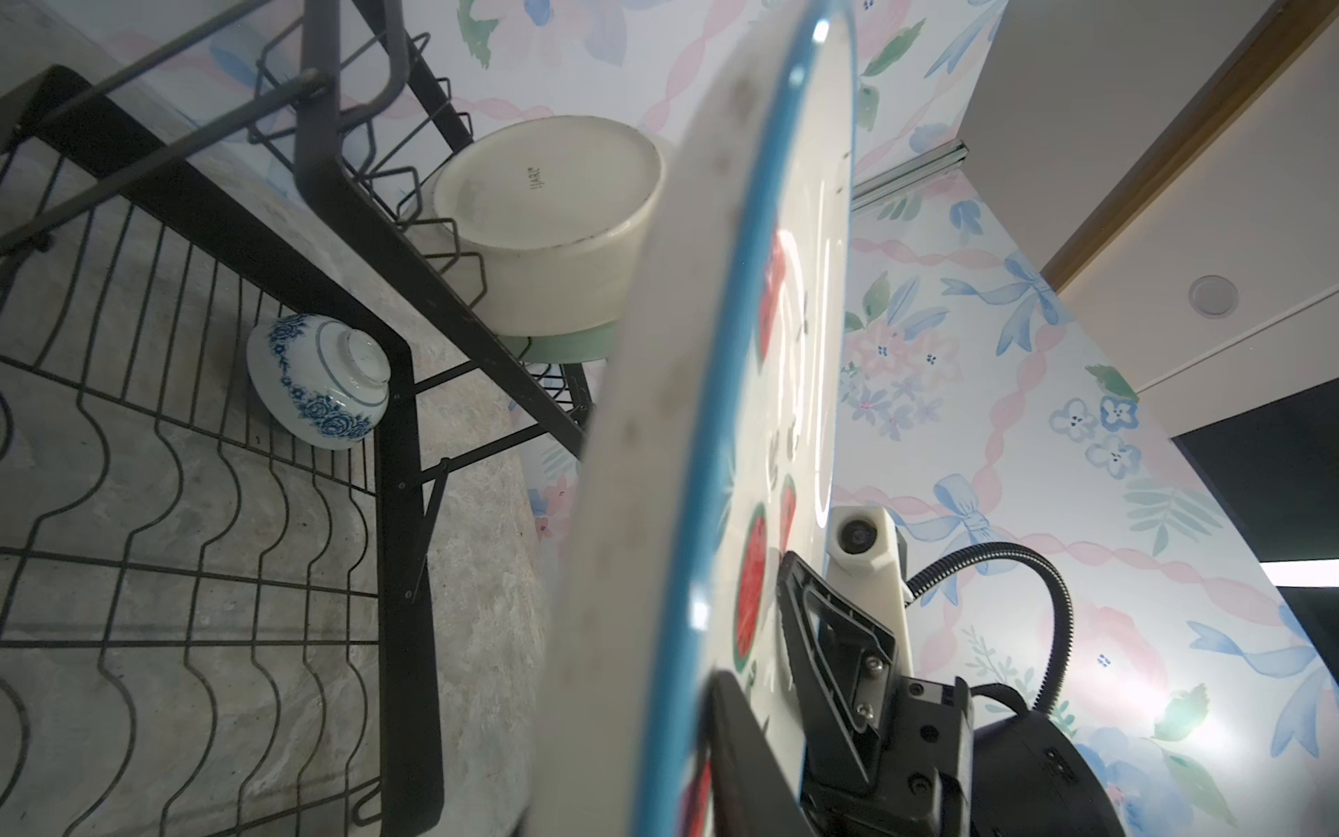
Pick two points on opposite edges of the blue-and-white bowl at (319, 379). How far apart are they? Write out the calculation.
True size ~ 9.3 cm
Edges: (288, 431), (342, 322)
Size in pixels = sqrt((342 - 288)**2 + (431 - 322)**2) = 122 px
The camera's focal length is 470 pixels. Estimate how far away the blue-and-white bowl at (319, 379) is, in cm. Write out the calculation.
Depth = focal length * true size / size in pixels = 470 * 9.3 / 122 = 35.8 cm
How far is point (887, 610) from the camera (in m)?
0.247
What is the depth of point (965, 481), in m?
0.716
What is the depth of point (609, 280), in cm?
24.1
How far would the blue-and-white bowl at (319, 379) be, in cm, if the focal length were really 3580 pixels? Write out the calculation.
Depth = focal length * true size / size in pixels = 3580 * 9.3 / 122 = 272.9 cm
